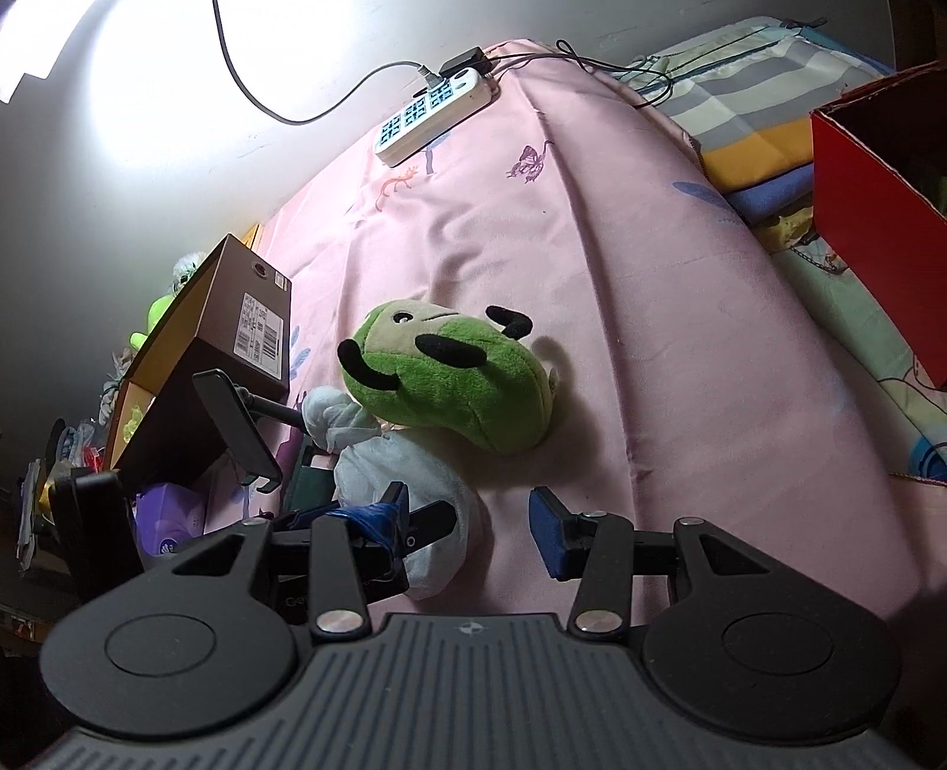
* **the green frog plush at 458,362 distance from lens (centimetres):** 19.1
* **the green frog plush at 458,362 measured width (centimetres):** 6.0
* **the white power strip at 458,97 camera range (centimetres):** 44.5
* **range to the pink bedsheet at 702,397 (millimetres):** 194
